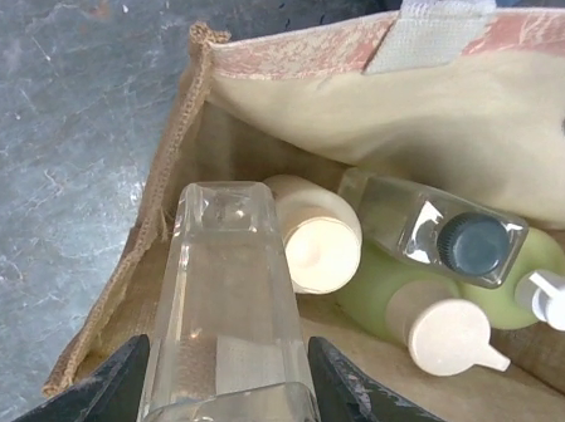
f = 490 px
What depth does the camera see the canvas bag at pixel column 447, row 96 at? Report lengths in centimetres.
~25.1 cm.
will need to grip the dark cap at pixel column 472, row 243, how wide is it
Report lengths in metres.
~0.038 m.
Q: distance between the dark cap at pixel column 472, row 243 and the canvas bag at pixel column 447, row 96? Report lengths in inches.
~3.1 in.
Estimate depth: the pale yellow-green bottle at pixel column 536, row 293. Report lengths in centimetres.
~30.1 cm.
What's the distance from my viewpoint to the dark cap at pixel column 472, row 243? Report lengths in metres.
~0.263 m.
